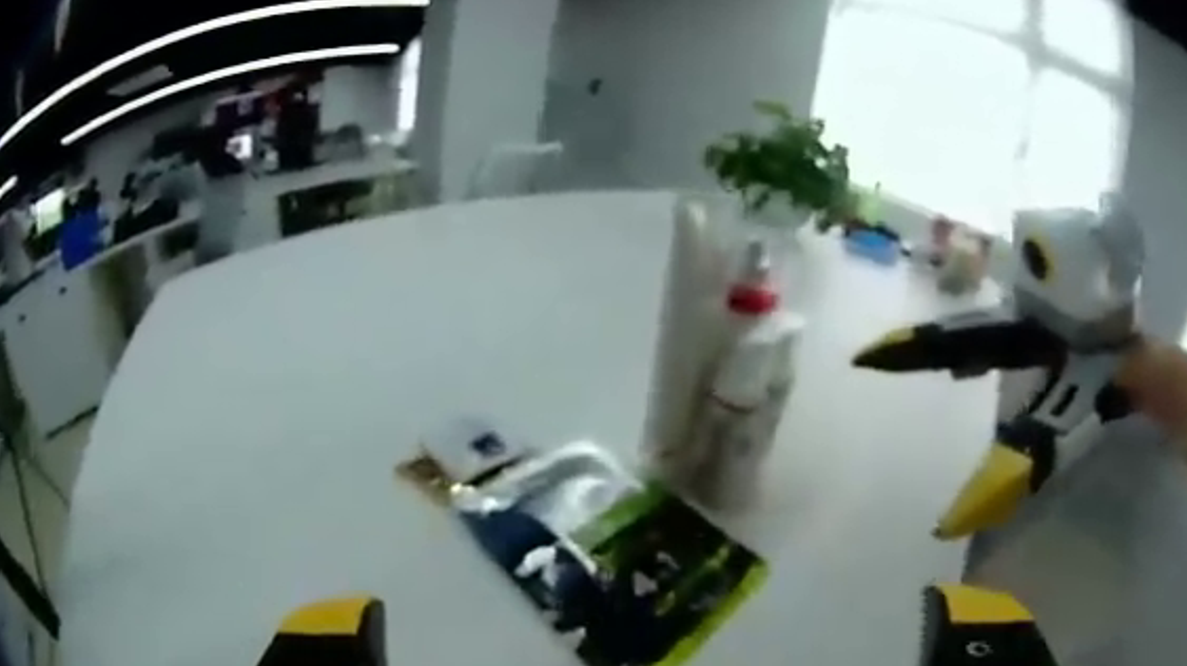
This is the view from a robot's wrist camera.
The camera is 8.4 in above the tabletop.
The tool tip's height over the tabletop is 4.1 in.
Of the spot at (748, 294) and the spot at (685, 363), the spot at (685, 363) is lower.
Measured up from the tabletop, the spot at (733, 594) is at 0.0 in.
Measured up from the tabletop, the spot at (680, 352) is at 4.1 in.
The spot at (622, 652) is 0.0 in above the tabletop.
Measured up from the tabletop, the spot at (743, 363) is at 4.2 in.
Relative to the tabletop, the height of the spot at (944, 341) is 5.4 in.
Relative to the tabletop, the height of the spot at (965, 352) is 5.4 in.
